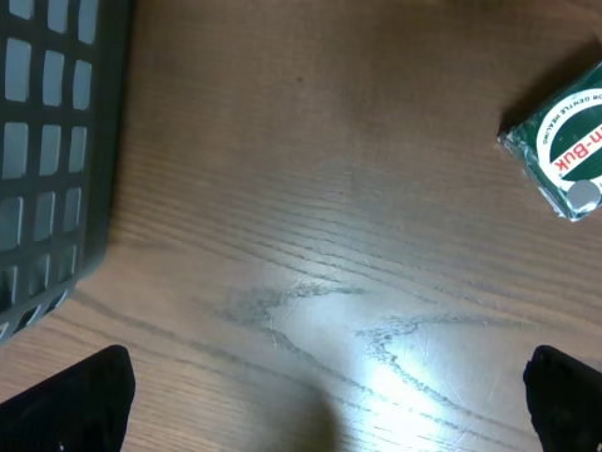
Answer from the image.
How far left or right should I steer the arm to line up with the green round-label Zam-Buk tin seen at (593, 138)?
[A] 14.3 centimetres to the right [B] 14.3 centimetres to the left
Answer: A
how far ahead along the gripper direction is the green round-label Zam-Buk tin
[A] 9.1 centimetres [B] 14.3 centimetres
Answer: B
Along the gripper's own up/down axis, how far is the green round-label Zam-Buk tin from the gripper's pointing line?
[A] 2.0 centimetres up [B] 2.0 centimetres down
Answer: A
